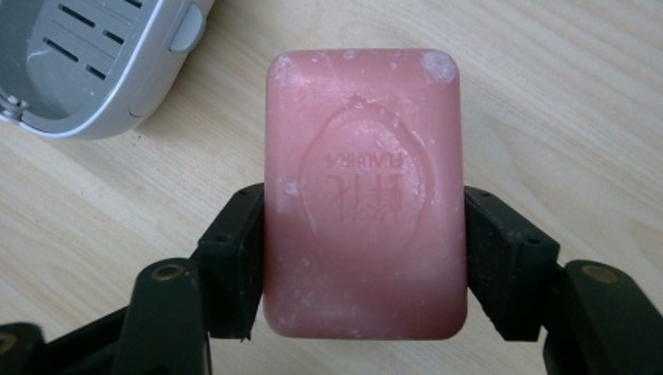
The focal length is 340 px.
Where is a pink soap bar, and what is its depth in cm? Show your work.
Location: (366, 282)
Opposite edges: (365, 50), (365, 338)
Size in the image = 338 − 50 = 288 px
Actual size ≈ 7.3 cm
Distance = focal length × actual size ÷ size in the image = 340 × 7.3 ÷ 288 = 8.6 cm
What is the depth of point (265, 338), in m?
0.18
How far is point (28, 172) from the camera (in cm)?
18.6
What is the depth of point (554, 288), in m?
0.07
